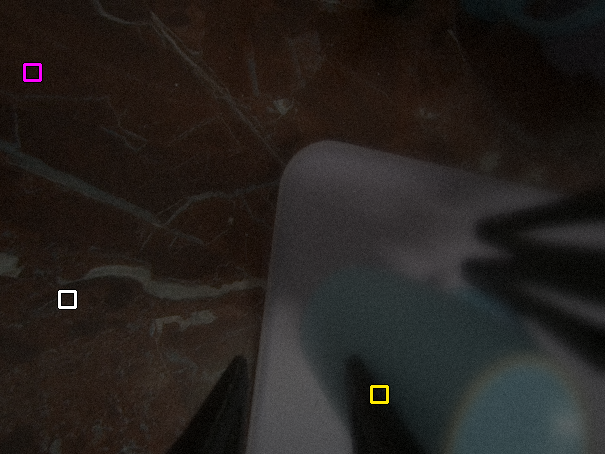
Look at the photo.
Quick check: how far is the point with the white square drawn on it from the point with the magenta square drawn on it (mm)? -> 118
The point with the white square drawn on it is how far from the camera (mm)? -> 138
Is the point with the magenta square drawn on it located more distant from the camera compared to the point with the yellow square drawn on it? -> Yes.
